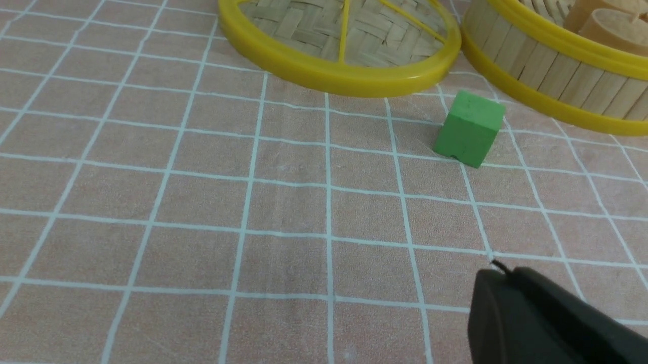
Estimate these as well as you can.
Width across the small green cube, please. Answer in cm. Roughly is fine.
Answer:
3 cm.
